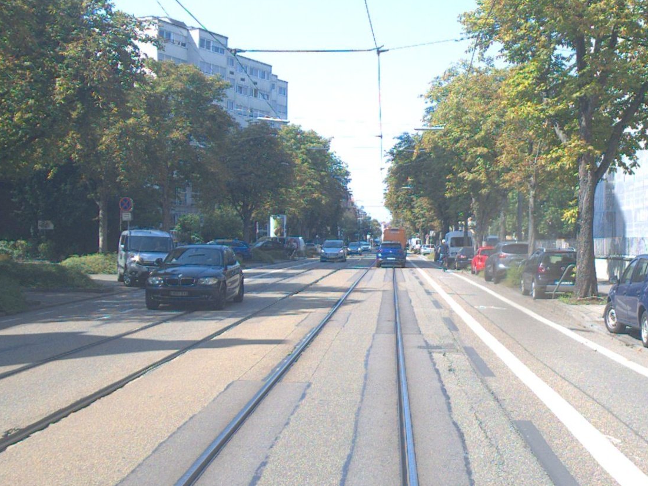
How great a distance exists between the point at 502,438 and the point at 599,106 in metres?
20.0

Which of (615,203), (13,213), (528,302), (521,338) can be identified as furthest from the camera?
(615,203)

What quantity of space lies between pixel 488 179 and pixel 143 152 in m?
16.1

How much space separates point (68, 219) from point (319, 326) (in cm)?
3525

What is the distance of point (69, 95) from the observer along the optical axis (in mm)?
26769

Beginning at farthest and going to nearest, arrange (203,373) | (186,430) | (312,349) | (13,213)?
(13,213) → (312,349) → (203,373) → (186,430)

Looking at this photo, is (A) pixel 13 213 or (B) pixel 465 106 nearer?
(B) pixel 465 106

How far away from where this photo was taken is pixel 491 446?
730 centimetres

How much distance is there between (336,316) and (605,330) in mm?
5735

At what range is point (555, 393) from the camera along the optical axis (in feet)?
32.8

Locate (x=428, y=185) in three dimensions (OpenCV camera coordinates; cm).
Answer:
(833, -438, 7558)

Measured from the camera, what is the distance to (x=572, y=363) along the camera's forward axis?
43.0 feet

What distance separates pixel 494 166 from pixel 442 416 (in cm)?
3565

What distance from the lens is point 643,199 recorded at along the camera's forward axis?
6080 centimetres

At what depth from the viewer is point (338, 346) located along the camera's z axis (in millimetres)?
14692

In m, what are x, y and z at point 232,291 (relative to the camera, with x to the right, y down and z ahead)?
(-2.14, 1.09, 22.63)

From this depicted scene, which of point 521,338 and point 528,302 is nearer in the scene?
point 521,338

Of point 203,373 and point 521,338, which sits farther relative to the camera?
point 521,338

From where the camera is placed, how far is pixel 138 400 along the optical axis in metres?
9.56

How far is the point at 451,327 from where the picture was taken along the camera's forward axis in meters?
17.7

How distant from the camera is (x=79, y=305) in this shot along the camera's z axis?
25650 millimetres

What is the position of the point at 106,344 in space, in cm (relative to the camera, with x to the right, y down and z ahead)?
(-332, 148, 1493)

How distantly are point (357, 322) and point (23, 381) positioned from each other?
353 inches
